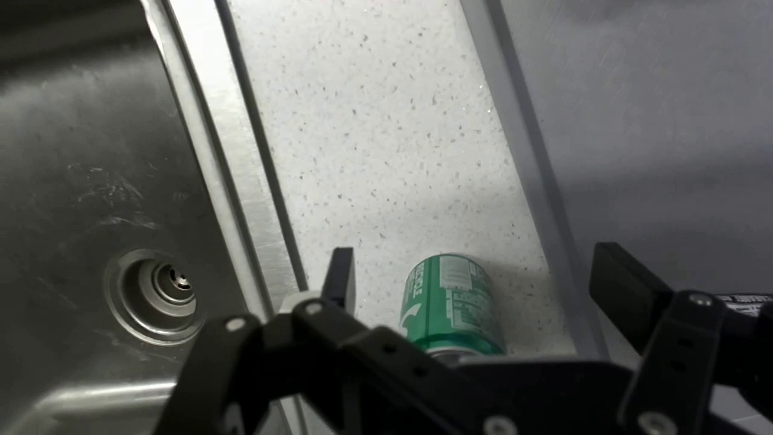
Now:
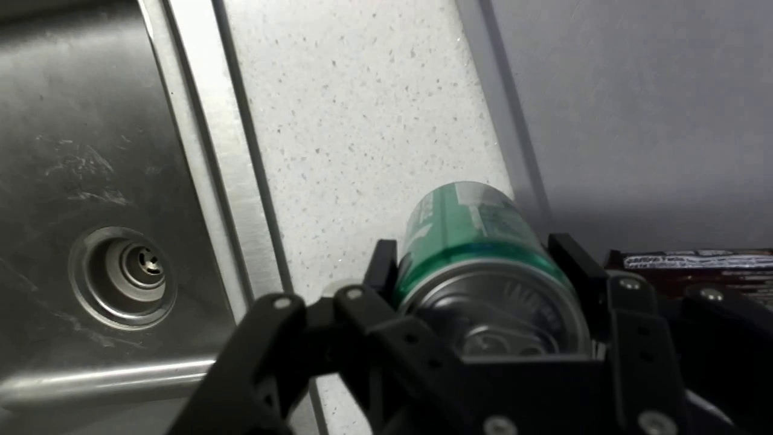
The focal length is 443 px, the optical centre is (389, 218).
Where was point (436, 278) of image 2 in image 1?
hidden
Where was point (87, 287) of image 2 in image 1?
[122, 305]
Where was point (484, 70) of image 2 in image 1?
[508, 117]
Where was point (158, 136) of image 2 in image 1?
[183, 164]
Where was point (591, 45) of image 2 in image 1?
[622, 90]
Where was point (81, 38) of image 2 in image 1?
[105, 70]
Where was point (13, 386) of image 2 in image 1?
[59, 397]
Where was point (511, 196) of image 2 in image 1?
[535, 239]
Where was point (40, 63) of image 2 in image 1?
[67, 95]
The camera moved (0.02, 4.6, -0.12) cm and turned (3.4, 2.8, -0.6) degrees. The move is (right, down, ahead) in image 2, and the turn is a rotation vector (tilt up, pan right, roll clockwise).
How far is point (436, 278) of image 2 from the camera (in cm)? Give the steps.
Same point in image 1: hidden, so can't triangulate
Depth by eye: about 12.3 cm
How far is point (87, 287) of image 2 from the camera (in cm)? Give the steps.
Same point in image 1: (122, 305)
Lens distortion: small
With the camera's turn undone = (122, 305) rotated by (-3.4, -2.8, 0.6) degrees = (87, 333)
Shift in y = 333 - 287 = 46 px
Pixels from centre = 333 - 218 = 115 px
Depth = (focal length * move down - pixels from centre * move ahead) / shift = (443 * 4.6 - 115 * (-0.12)) / 46 = (2037.8 - (-13.8)) / 46 = 2051.6 / 46 = 44.6 cm
